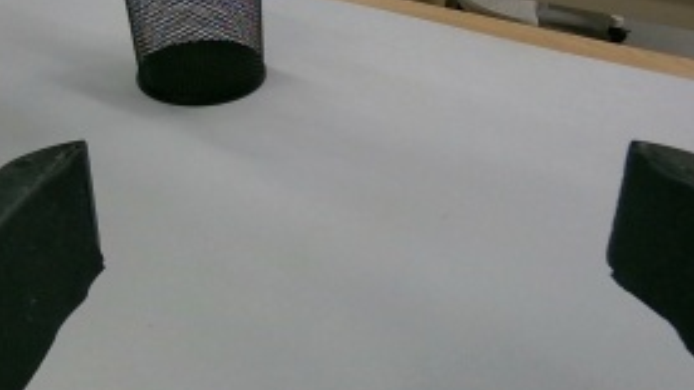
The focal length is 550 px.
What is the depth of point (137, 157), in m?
0.281
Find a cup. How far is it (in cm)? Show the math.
Position in the image: (192, 1)
Endpoints: (126, 5), (260, 5)
Span in pixels = 260 − 126 = 134 px
True span ≈ 7.5 cm
Depth = focal length × true span ÷ span in pixels = 550 × 7.5 ÷ 134 = 30.8 cm
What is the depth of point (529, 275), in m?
0.217
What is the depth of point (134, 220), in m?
0.241
